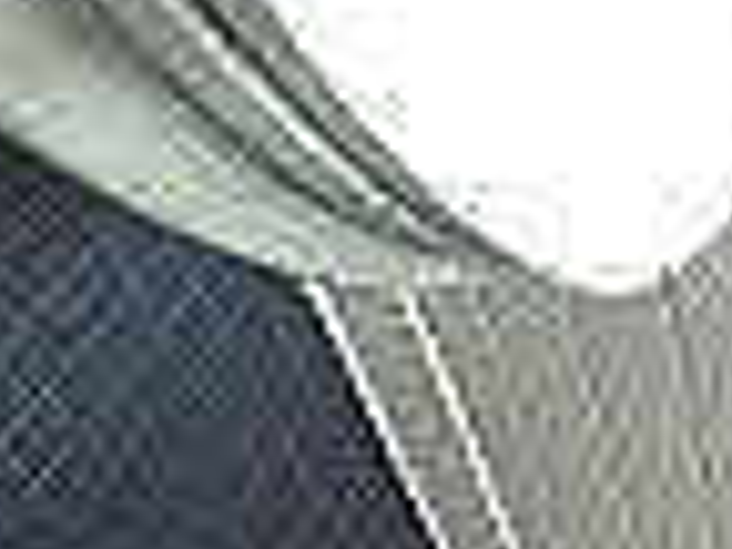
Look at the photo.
What is the depth value of the spot at (482, 371)? A rough figure will do. Tell me briefly. Close to 87 cm.
Measure how far the spot at (482, 371) and the spot at (726, 391) are from each other. A rough figure will do. Answer in a sentence. They're about 22 cm apart.
Estimate how far from the lens the spot at (676, 188) is. A rough figure will do. Tell me briefly. Roughly 28 cm from the viewpoint.
How far is the spot at (726, 391) from me, looking through this camera? A rough figure will do. Tell me briefly. 72 cm or so.
Is the spot at (137, 116) farther from the camera than the spot at (360, 543), or is it the other way around? Tell me briefly. The spot at (360, 543), by depth.
Measure the spot at (218, 116) to the spot at (676, 188), straight line. A rough figure will do. Tell me briefly. Close to 17 cm.
What depth does the camera see the spot at (218, 116) at? A rough figure will do. Tell me briefly. Close to 17 cm.
